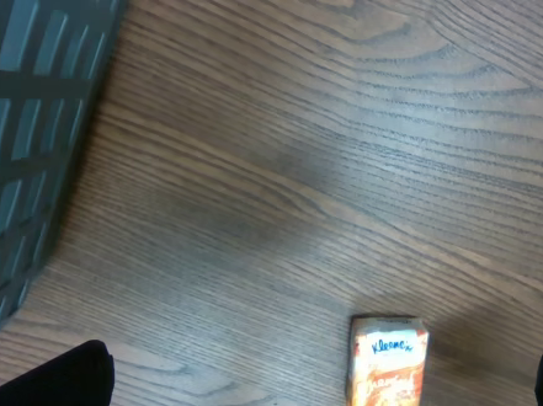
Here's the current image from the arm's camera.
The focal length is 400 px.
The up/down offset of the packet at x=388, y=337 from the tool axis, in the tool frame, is 12.2 centimetres down.
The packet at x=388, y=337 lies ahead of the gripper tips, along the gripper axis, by 14.4 centimetres.
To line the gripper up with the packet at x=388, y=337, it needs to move 4.9 centimetres to the right.
